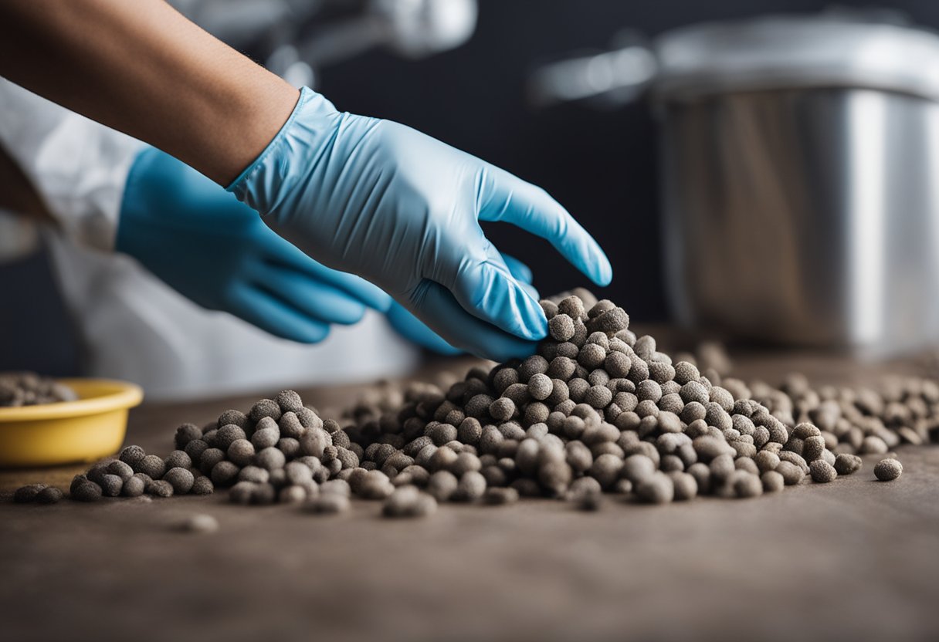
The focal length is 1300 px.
How big is the pile of grey pellets near column 540, row 434 along its longest side?
Probably 39.1 centimetres.

In this picture, how far from the camera is the glove cuff near column 287, row 143?
57.0 centimetres, roughly.

How far away from the viewer does the pot handle near column 597, row 75 sit?
95.1 centimetres, roughly.

